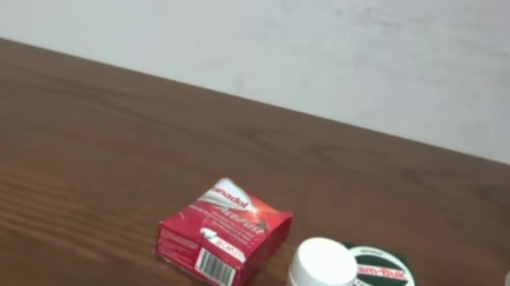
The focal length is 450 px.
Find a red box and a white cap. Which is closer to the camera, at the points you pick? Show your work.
Red box: at (220, 236), depth ~ 31.8 cm
White cap: at (325, 264), depth ~ 20.4 cm
Comparison: 20.4 < 31.8
Answer: white cap
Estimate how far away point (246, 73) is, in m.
0.606
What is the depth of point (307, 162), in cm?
51.1
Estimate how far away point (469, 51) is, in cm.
55.0
